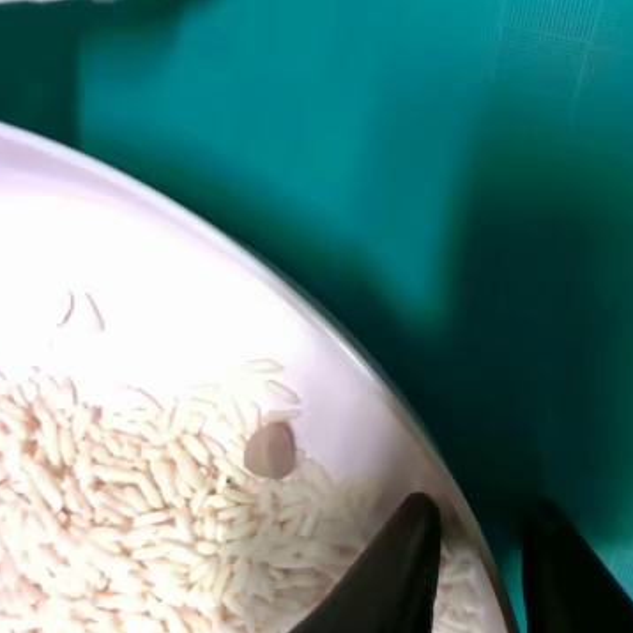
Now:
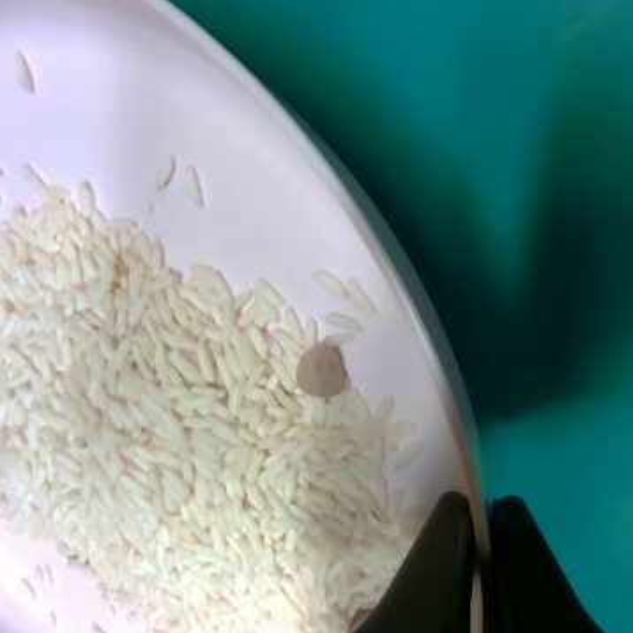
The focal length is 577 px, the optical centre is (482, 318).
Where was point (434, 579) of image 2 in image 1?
on the gripper
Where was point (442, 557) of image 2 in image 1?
on the gripper
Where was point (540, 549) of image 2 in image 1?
on the gripper
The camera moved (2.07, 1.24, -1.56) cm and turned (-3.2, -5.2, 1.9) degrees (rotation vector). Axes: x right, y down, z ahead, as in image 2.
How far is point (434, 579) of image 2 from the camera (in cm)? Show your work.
Match in image 1: it moves with the camera, so can't triangulate
Depth ≈ 6.5 cm
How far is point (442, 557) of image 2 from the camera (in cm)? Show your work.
Match in image 1: it moves with the camera, so can't triangulate
Depth ≈ 7.0 cm
